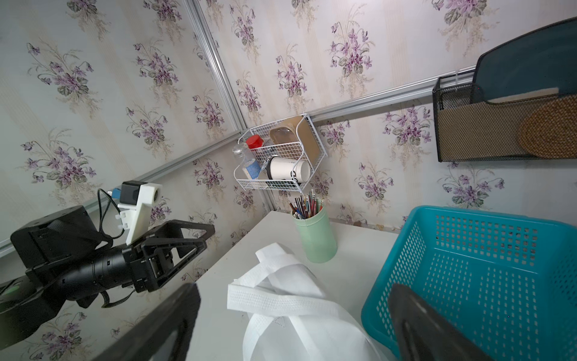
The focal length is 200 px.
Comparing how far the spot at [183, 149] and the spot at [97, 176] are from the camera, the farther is the spot at [183, 149].
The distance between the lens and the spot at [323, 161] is 74.5 cm.
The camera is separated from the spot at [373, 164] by 62.9 cm.
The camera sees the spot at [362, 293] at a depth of 49.3 cm.
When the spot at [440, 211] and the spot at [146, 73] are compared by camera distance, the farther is the spot at [146, 73].
